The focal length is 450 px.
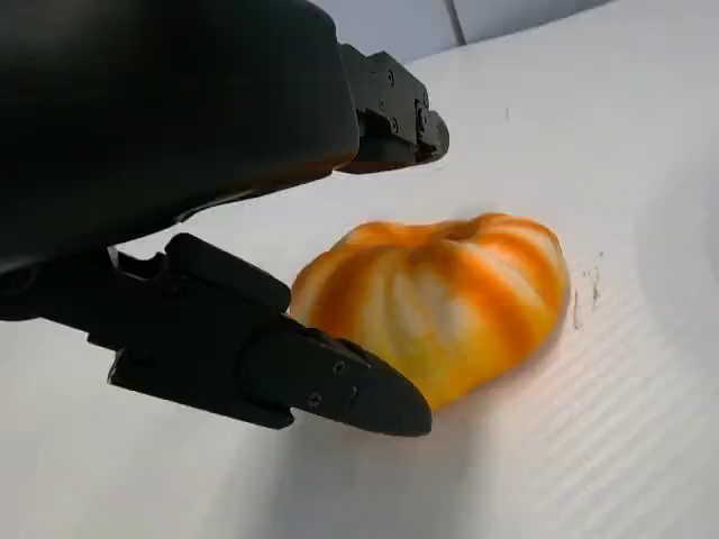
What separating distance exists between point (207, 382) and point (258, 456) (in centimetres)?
9.2

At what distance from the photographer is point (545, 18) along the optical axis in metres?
0.354

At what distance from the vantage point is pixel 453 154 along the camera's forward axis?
26.4cm

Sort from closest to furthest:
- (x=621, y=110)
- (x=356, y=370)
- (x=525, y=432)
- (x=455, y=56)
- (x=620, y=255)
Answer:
(x=356, y=370) → (x=525, y=432) → (x=620, y=255) → (x=621, y=110) → (x=455, y=56)

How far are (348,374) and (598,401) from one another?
0.076 m

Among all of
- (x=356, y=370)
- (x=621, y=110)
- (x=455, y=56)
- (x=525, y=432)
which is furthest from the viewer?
(x=455, y=56)

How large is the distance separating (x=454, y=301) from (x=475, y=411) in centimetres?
3.7

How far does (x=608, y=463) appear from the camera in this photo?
11.3 centimetres

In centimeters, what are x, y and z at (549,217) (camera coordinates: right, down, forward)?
(7.9, -2.3, 18.8)

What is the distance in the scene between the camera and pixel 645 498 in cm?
10.5

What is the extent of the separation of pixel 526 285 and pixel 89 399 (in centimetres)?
23.5

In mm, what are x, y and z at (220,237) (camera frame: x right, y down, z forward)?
(-105, -25, 322)

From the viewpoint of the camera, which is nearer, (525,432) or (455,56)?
(525,432)

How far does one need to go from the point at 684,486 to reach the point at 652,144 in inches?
5.89

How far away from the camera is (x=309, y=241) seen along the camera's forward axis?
0.263 m

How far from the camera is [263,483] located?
153 mm

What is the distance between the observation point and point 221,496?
0.156 m

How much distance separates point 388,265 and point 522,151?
13.3cm

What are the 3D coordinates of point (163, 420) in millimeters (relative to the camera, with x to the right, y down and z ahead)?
(-92, 68, 200)

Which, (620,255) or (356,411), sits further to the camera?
(620,255)

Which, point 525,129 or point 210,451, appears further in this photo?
point 525,129

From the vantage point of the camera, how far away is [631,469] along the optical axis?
11.0 centimetres

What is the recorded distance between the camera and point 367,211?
0.260 metres
